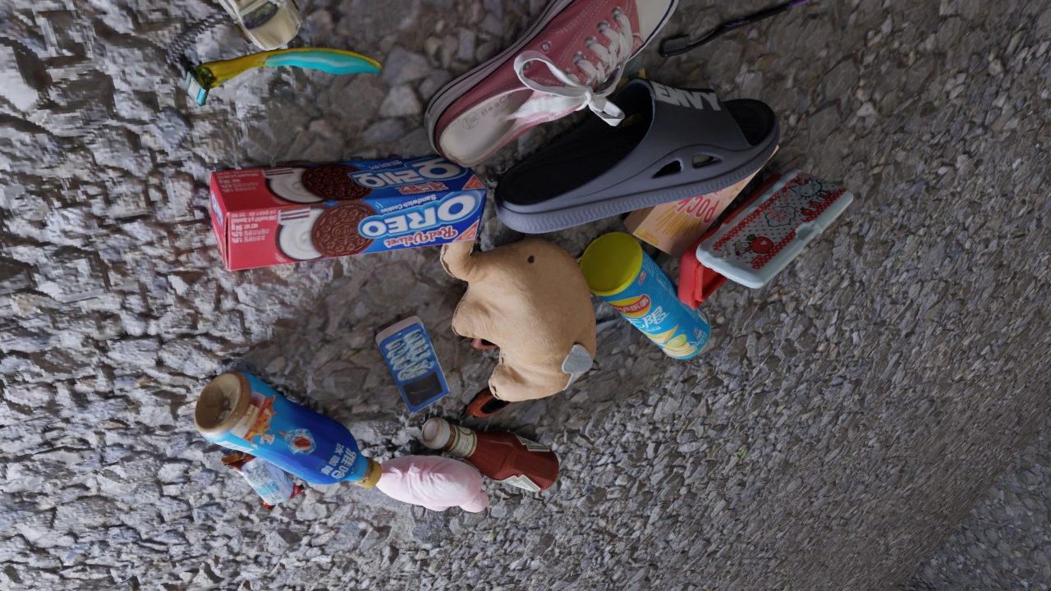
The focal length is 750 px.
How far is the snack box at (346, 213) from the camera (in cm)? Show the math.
Edges: (210, 222), (485, 199)
Real size ≈ 21.8 cm
Apparent size = sqrt((485 - 210)^2 + (222 - 199)^2) = 276 px
Depth = focal length * real size / apparent size = 750 * 21.8 / 276 = 59.2 cm
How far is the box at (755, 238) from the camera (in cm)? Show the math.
Edges: (685, 303), (826, 180)
Real size ≈ 20.4 cm
Apparent size = sqrt((826 - 685)^2 + (303 - 180)^2) = 187 px
Depth = focal length * real size / apparent size = 750 * 20.4 / 187 = 81.8 cm
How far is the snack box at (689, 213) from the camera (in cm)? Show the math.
Edges: (625, 218), (752, 178)
Real size ≈ 13.8 cm
Apparent size = sqrt((752 - 625)^2 + (218 - 178)^2) = 133 px
Depth = focal length * real size / apparent size = 750 * 13.8 / 133 = 77.8 cm
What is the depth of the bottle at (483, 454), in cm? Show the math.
Edges: (421, 429), (559, 474)
Real size ≈ 17.2 cm
Apparent size = sqrt((559 - 421)^2 + (474 - 429)^2) = 145 px
Depth = focal length * real size / apparent size = 750 * 17.2 / 145 = 89.0 cm
